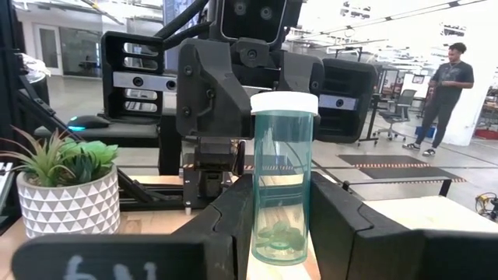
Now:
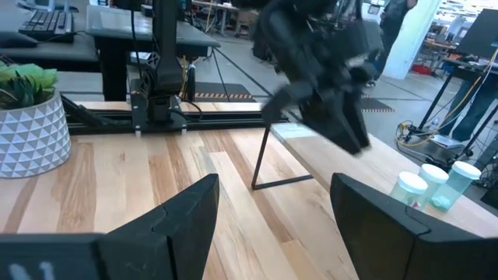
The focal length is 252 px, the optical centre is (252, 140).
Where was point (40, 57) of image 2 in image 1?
[108, 136]
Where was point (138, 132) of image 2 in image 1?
[188, 209]
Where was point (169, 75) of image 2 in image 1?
[220, 149]
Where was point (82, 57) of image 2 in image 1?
[144, 134]
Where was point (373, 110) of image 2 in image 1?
[439, 181]
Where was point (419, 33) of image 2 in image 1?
[478, 99]
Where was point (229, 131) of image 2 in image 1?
[285, 208]
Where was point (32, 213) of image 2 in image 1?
out of view
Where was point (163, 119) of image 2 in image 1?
[214, 195]
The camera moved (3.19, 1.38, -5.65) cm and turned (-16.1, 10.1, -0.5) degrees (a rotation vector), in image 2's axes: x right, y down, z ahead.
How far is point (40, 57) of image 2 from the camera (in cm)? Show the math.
Same point in image 1: (108, 136)
Lens distortion: small
Without the rotation = (108, 136) rotated by (16.1, -10.1, 0.5) degrees = (32, 55)
Shift in x = 32 - 40 = -8 px, too small to triangulate
Depth by eye ≈ 74.3 cm
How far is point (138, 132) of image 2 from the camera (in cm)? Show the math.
Same point in image 1: (188, 209)
Lens distortion: small
Without the rotation = (188, 209) rotated by (16.1, -10.1, 0.5) degrees = (141, 138)
Shift in y = 138 - 132 = 6 px, too small to triangulate
Depth by eye ≈ 58.3 cm
